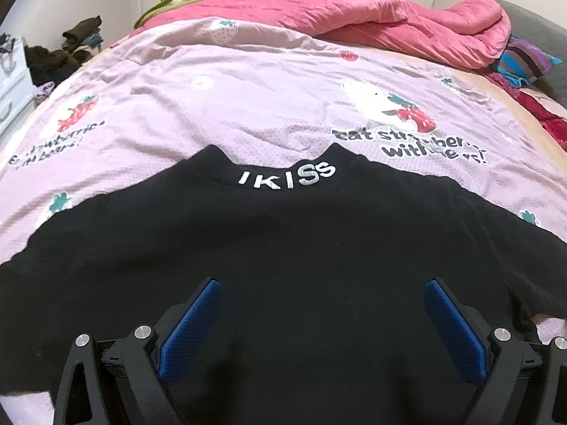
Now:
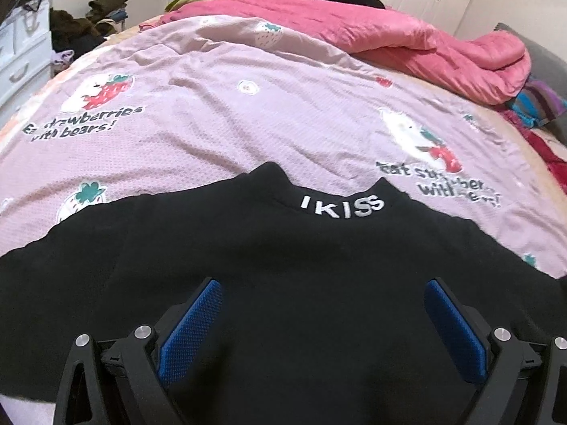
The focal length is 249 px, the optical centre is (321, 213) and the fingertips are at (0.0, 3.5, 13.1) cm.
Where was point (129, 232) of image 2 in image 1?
[87, 229]
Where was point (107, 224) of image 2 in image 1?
[70, 226]
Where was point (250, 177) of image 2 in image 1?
[189, 161]
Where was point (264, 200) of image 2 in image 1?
[202, 182]
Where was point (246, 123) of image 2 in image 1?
[193, 114]
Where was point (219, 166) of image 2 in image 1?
[167, 158]
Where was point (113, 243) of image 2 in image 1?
[76, 241]
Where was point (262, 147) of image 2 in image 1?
[208, 134]
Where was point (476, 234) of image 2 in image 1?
[456, 192]
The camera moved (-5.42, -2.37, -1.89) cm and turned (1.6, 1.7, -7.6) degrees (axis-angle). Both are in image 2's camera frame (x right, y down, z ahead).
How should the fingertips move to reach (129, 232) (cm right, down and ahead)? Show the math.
In image 1: (87, 229)
Lens distortion: too large to triangulate
Depth ≈ 15.0 cm
Right of the camera ≈ -14.9 cm
Down from the camera ≈ 1.5 cm
From the fingertips = (right, down, depth) - fingertips = (-14.9, 1.5, 15.0) - (0.0, 3.5, 13.1) = (-14.9, -2.0, 1.9) cm
If I closed now, would that point be between the fingertips? no
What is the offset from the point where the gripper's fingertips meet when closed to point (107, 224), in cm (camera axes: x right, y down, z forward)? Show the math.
In image 1: (70, 226)
Lens distortion: too large to triangulate
Depth ≈ 14.5 cm
Right of the camera ≈ -17.2 cm
Down from the camera ≈ 0.9 cm
From the fingertips = (right, down, depth) - fingertips = (-17.2, 0.9, 14.5) - (0.0, 3.5, 13.1) = (-17.2, -2.6, 1.4) cm
If I closed now, would that point be between the fingertips? no
